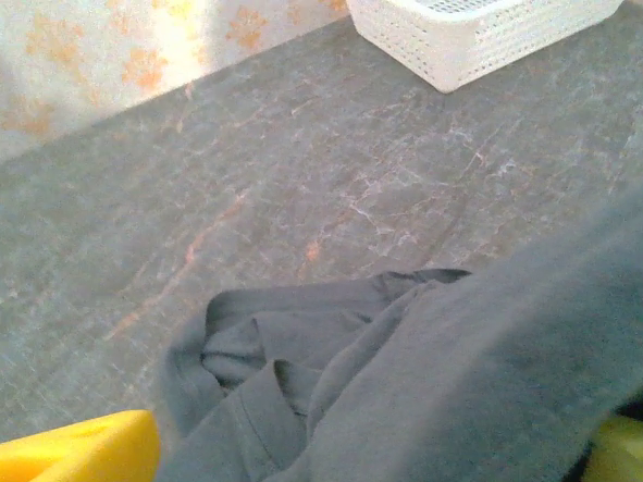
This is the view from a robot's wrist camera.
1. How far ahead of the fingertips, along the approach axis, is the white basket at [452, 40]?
The white basket at [452, 40] is 393 millimeters ahead.
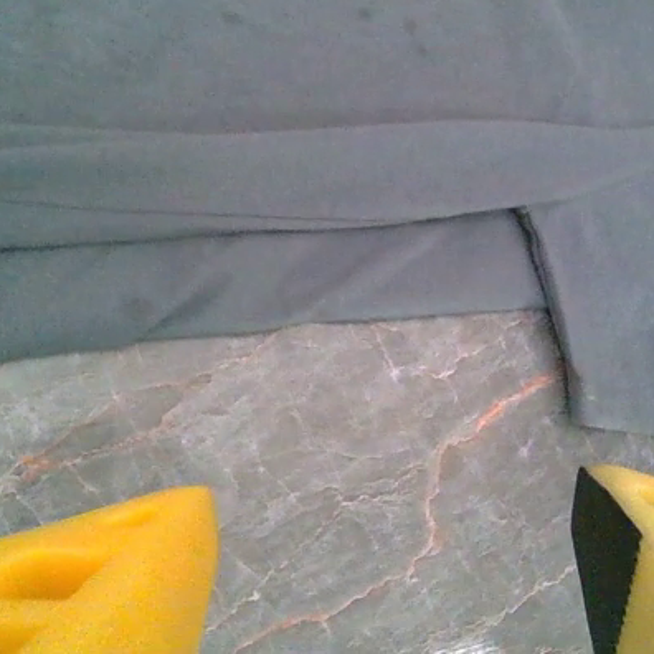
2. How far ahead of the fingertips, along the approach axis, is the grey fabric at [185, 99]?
The grey fabric at [185, 99] is 224 millimeters ahead.
